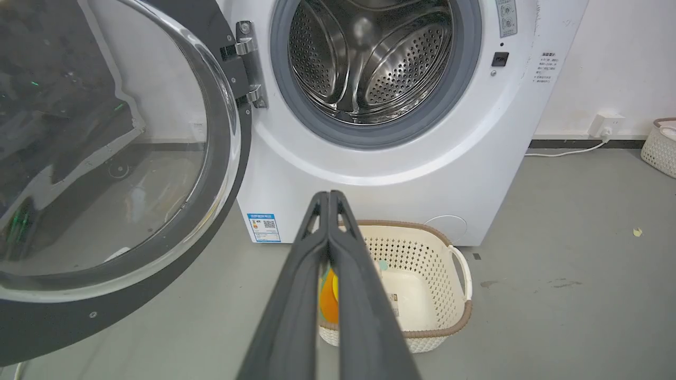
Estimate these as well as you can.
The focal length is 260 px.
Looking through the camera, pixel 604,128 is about 945 millimetres away.
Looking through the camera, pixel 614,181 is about 874 millimetres away.
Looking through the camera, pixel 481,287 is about 611 millimetres away.
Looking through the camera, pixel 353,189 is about 565 millimetres away.
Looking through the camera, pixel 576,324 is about 523 millimetres away.
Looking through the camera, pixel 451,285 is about 496 millimetres away.
